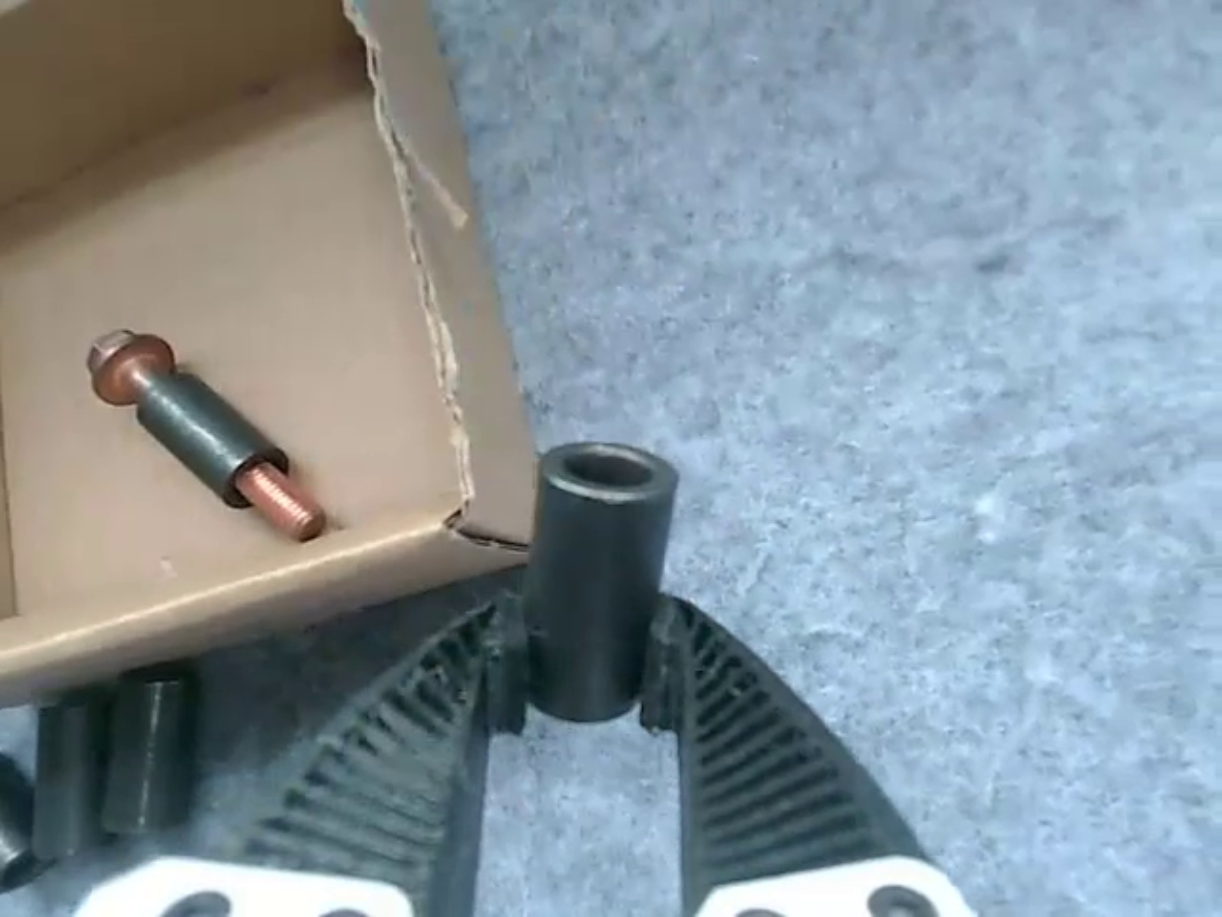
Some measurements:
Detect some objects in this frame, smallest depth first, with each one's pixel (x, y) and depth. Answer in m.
- copper bolt: [123, 365]; 0.213 m
- cardboard box: [279, 191]; 0.232 m

